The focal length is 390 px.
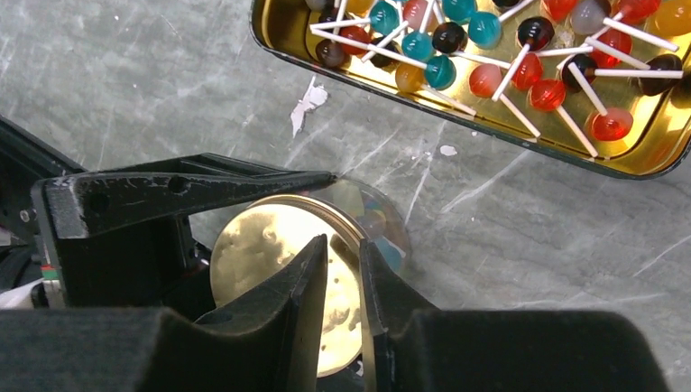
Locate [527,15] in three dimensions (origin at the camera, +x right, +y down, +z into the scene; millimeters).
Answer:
(80, -79, 169)

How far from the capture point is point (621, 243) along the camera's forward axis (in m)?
0.180

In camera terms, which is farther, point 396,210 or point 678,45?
point 396,210

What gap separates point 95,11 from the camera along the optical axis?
10.58 inches

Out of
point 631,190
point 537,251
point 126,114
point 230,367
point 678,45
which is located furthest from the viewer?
point 126,114

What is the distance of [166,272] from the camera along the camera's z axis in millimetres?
209

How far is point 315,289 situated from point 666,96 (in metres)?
0.164

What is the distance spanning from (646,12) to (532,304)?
141 millimetres

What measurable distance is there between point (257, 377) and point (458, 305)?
7.30 inches

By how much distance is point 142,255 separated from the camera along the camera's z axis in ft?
0.596

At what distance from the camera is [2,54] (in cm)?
31.4

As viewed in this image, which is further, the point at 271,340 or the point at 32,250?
the point at 32,250

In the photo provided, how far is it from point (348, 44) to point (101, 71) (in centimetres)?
19.6

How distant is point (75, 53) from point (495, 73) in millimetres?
288

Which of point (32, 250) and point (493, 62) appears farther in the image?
point (32, 250)

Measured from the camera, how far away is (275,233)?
0.553 ft

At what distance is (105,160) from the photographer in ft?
0.975

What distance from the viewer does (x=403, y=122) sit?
0.677 ft

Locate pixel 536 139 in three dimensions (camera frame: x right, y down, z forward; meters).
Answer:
(0.089, -0.026, 0.179)

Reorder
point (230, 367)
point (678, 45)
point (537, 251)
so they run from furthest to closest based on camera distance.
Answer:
point (537, 251) > point (678, 45) > point (230, 367)

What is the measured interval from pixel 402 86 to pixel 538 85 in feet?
0.195

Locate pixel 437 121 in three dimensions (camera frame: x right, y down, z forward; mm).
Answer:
(48, -38, 200)

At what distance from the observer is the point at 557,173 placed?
18.4 centimetres
